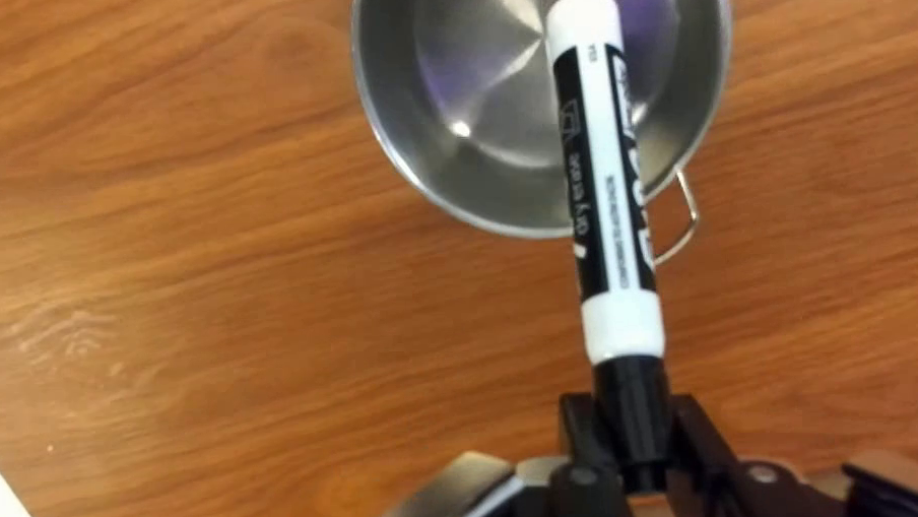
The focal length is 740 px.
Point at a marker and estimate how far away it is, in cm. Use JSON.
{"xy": [584, 30], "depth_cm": 17.1}
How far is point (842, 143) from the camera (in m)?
0.266
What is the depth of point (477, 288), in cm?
30.0
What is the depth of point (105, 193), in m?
0.289
